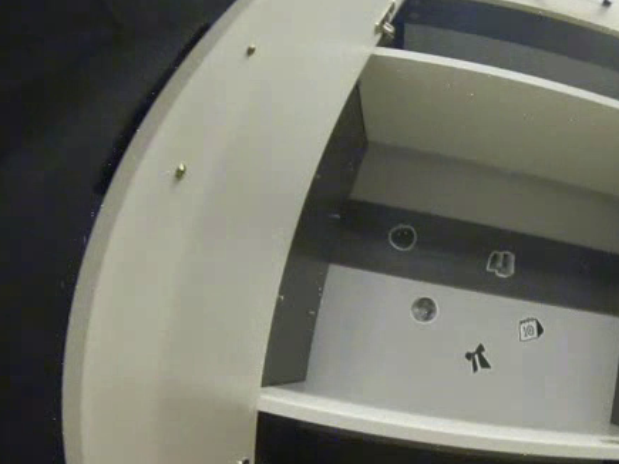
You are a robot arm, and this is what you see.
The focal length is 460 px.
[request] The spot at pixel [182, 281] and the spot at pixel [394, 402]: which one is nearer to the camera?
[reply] the spot at pixel [182, 281]
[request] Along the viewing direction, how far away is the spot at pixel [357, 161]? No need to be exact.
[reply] 70cm
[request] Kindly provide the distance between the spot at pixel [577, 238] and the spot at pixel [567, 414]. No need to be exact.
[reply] 32cm
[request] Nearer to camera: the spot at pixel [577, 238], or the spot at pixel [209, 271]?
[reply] the spot at pixel [209, 271]
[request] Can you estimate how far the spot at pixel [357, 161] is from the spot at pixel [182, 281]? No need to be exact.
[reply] 48cm
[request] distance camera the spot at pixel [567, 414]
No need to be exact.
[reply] 54cm
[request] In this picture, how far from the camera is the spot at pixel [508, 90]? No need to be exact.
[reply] 48cm
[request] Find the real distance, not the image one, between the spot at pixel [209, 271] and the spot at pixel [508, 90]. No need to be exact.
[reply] 40cm
